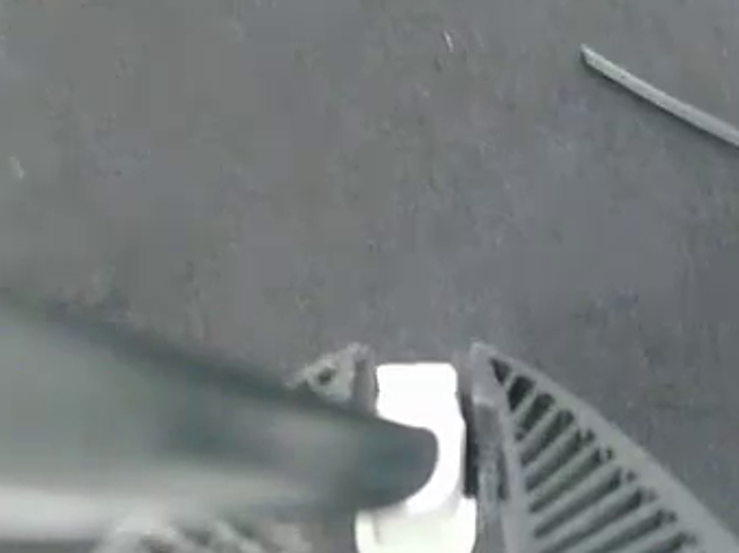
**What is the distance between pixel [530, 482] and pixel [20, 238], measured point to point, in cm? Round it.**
about 15 cm

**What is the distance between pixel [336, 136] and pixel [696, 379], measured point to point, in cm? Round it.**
about 10 cm

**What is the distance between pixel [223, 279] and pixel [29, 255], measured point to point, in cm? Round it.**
about 4 cm

